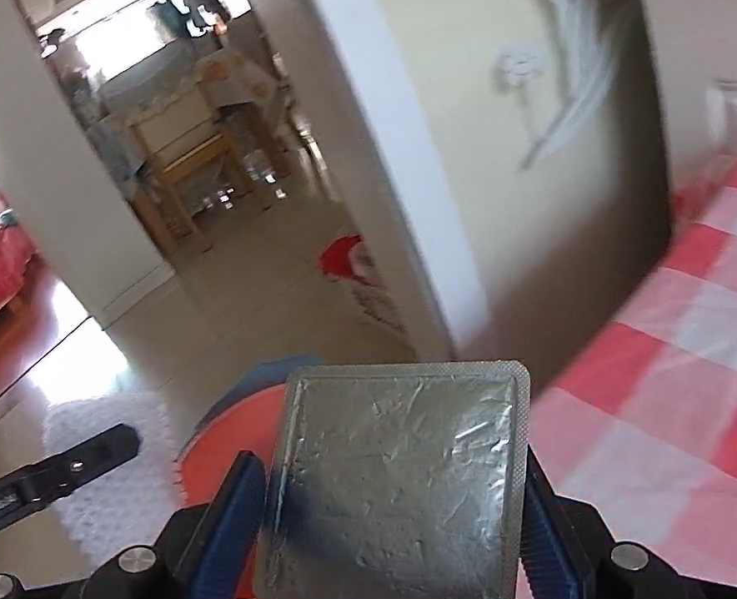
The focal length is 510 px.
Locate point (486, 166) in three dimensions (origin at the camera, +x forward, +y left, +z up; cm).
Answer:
(49.2, -11.7, 13.4)

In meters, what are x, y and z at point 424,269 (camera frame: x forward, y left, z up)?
(0.448, -0.049, 0.027)

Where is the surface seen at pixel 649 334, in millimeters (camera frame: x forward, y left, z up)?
(256, -158, -18)

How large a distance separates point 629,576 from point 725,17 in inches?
19.89

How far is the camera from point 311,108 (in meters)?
0.541

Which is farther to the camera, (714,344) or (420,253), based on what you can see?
(420,253)

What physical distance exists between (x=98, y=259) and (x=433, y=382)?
2345mm

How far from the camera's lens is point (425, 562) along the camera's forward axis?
0.097 m

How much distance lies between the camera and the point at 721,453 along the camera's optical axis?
0.609 feet

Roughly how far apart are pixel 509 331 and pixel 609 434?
372 millimetres

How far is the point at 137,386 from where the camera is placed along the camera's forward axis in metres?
1.631

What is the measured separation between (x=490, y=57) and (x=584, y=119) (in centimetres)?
15.3

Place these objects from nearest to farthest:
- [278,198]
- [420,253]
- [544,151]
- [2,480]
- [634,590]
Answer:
[634,590] → [2,480] → [420,253] → [544,151] → [278,198]

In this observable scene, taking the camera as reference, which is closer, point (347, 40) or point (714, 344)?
point (714, 344)

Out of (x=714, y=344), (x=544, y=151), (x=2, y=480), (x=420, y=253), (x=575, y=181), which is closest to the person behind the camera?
(x=2, y=480)

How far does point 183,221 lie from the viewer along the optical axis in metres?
2.316

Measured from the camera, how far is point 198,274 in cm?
212.0

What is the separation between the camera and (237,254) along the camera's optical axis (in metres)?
2.116

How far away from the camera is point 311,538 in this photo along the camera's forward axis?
10.8 cm

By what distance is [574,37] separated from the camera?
0.478 metres

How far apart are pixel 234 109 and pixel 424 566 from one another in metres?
2.518

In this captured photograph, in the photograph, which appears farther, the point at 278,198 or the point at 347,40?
the point at 278,198

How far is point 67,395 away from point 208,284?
758 mm
